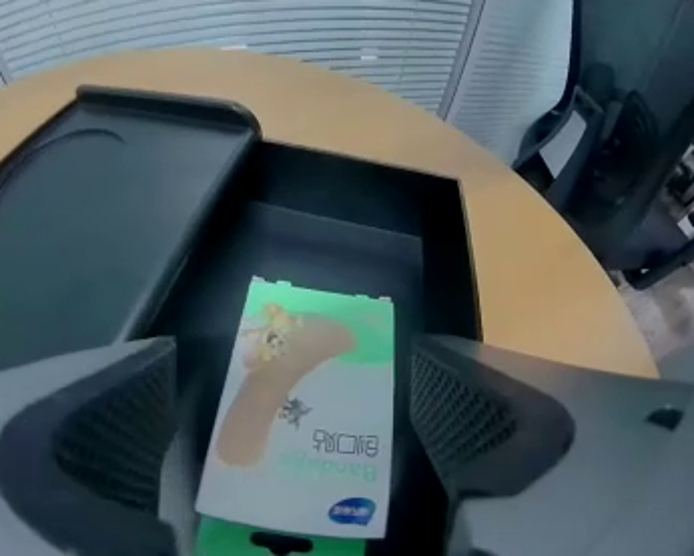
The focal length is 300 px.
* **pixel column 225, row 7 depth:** 41.9 cm
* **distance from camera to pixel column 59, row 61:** 35.9 cm
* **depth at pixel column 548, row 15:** 59.8 cm
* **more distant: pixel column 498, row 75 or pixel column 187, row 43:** pixel column 498, row 75
